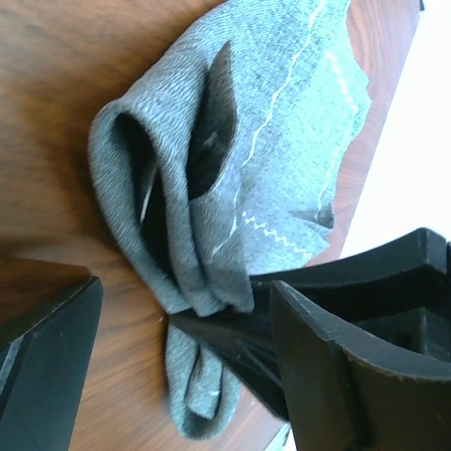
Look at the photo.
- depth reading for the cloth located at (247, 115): 0.189 meters
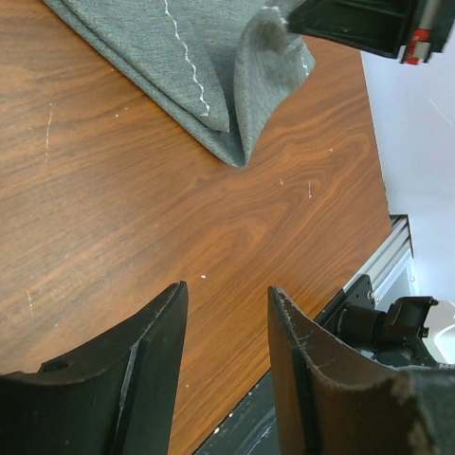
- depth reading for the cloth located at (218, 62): 0.386 meters
